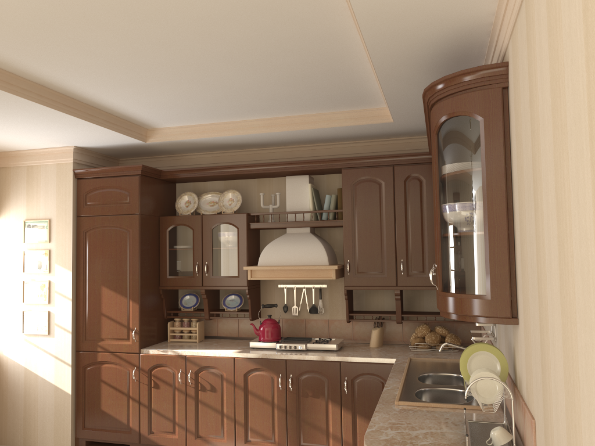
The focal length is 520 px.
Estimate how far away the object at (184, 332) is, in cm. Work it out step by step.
Opposite edges: (167, 330), (204, 330)
True size ~ 31.5 cm
Size in the image = 204 - 167 = 37 px
Distance from the camera = focal length * true size / size in the image = 520 * 31.5 / 37 = 442.7 cm
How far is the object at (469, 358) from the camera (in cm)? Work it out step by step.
Opposite edges: (459, 363), (507, 363)
True size ~ 20.2 cm
Size in the image = 507 - 459 = 48 px
Distance from the camera = focal length * true size / size in the image = 520 * 20.2 / 48 = 218.8 cm
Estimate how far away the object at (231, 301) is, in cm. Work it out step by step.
Opposite edges: (222, 301), (243, 301)
True size ~ 18.4 cm
Size in the image = 243 - 222 = 21 px
Distance from the camera = focal length * true size / size in the image = 520 * 18.4 / 21 = 455.6 cm
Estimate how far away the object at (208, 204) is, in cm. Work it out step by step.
Opposite edges: (196, 209), (220, 209)
True size ~ 21.8 cm
Size in the image = 220 - 196 = 24 px
Distance from the camera = focal length * true size / size in the image = 520 * 21.8 / 24 = 472.3 cm
